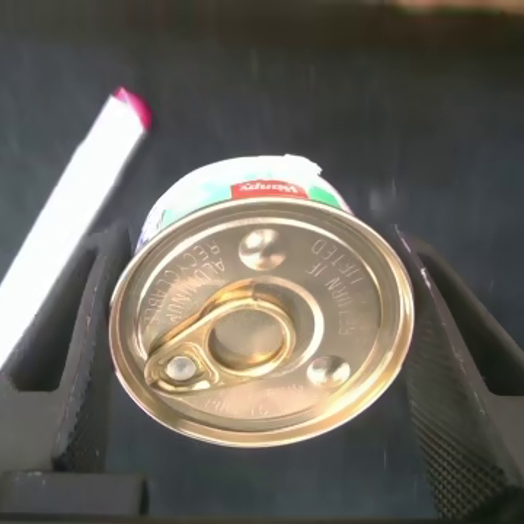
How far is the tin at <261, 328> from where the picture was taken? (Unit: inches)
4.4 inches
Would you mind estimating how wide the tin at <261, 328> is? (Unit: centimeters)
6.9 centimeters
